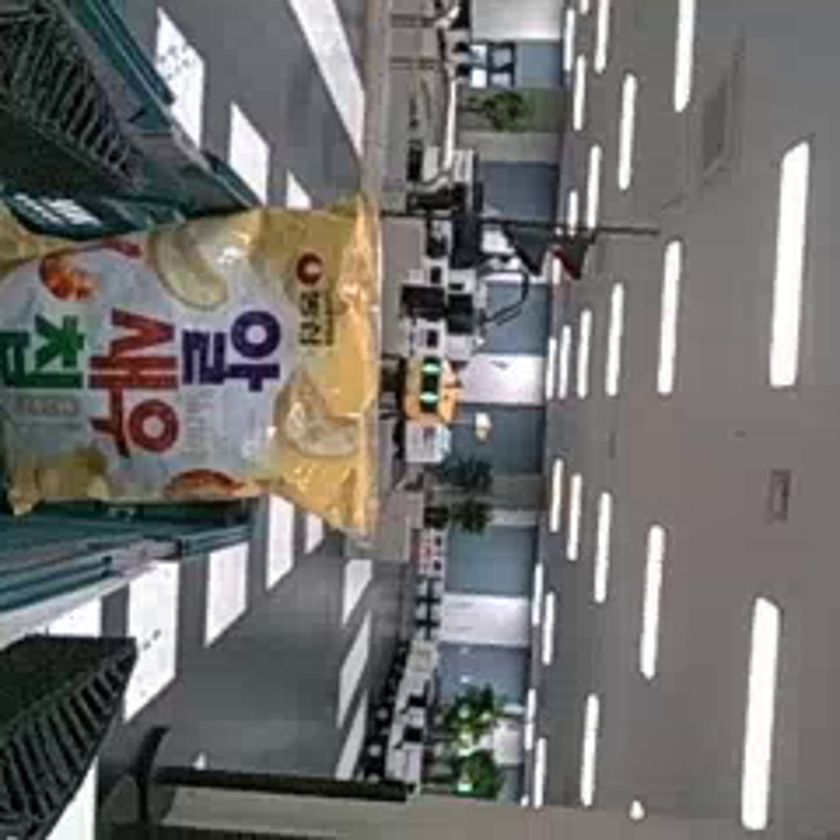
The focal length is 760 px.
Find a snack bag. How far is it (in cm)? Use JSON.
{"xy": [187, 358], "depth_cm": 40.1}
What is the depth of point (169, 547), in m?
0.361
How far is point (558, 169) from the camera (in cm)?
1283.7
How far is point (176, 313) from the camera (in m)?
0.402
